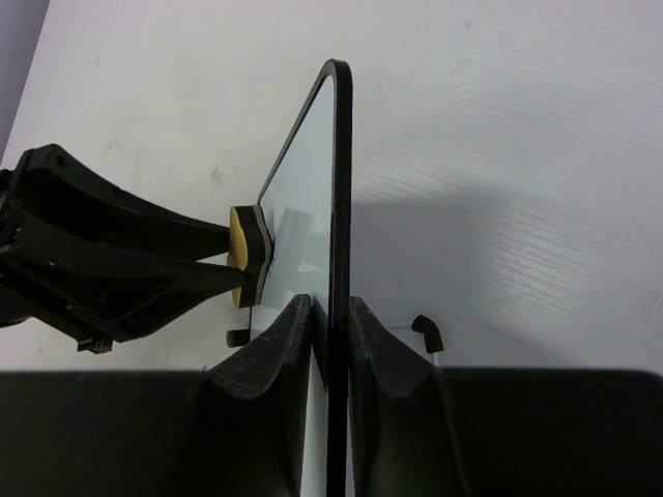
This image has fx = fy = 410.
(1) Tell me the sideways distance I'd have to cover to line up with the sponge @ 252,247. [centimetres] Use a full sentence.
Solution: Centering the tool tip on the sponge @ 252,247 calls for a sideways translation of 4.1 centimeters to the left.
